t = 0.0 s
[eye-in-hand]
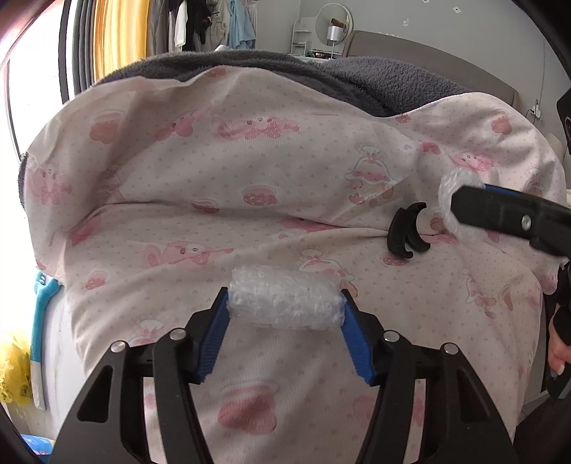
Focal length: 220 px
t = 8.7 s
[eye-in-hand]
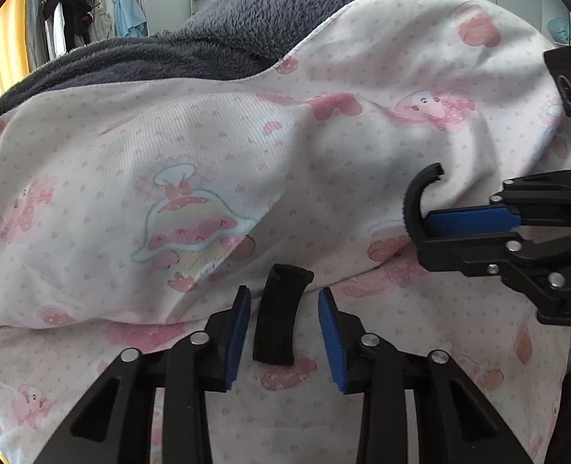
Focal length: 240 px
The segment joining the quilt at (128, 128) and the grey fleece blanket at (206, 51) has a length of 12 centimeters.
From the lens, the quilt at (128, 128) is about 9 centimeters away.
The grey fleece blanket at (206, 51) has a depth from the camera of 16 centimeters.
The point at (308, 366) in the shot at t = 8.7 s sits 11 centimeters from the camera.
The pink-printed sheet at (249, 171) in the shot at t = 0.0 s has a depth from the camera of 18 centimeters.
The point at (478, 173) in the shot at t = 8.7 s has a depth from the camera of 11 centimeters.
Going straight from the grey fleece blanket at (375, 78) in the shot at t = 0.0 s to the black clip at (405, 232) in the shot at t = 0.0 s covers 23 centimeters.
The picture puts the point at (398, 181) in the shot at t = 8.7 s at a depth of 12 centimeters.
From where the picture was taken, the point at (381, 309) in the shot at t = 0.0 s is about 14 centimeters away.
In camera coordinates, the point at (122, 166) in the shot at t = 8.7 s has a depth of 8 centimeters.
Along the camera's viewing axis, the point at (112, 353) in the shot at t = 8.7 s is 10 centimeters out.
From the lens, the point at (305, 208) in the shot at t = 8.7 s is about 11 centimeters away.
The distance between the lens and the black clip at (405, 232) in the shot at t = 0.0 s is 20 centimeters.
